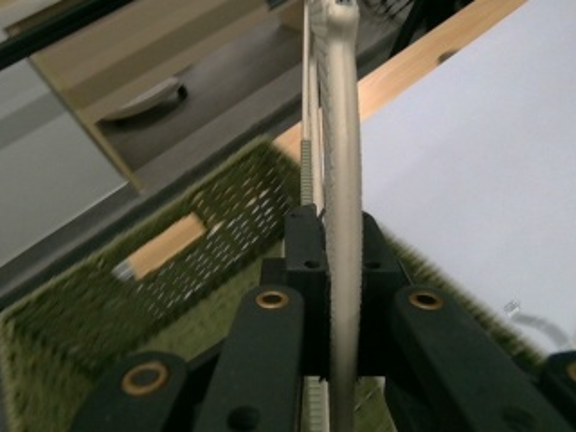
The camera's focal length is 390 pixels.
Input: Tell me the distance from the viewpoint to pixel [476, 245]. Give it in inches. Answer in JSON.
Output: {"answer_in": 14.3}
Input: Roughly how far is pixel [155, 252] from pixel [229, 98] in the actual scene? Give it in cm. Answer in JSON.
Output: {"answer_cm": 147.6}
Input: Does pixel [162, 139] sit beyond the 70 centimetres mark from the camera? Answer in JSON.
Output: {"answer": true}
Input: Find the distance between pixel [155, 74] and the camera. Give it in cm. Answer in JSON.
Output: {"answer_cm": 137.4}
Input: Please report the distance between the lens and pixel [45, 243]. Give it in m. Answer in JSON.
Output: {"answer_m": 1.407}
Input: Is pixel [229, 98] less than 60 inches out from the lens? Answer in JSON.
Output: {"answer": false}
